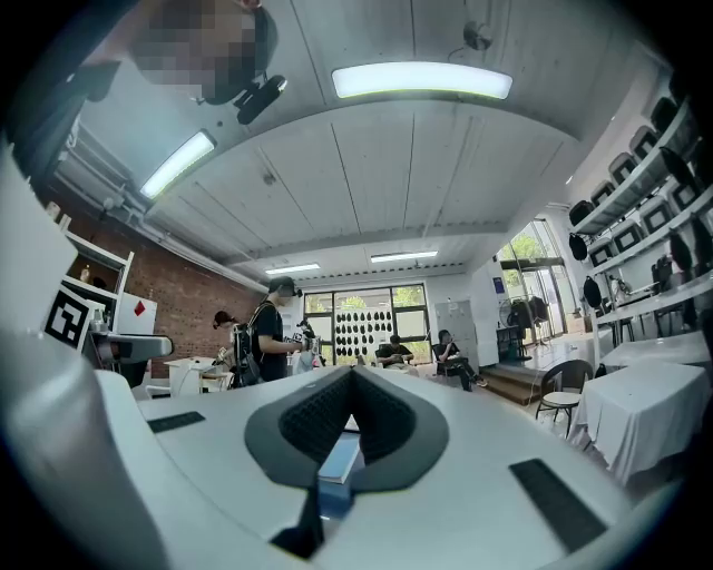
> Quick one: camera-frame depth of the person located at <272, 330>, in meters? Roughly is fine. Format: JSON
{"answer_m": 1.16}
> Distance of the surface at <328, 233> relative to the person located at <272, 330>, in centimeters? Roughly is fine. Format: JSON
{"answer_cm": 203}
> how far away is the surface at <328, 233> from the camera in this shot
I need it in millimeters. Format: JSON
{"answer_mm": 2792}
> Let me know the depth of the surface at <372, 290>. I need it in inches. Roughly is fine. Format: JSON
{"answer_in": 188}
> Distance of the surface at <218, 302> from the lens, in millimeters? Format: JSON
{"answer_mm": 3172}
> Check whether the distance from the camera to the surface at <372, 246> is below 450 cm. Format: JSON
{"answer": true}
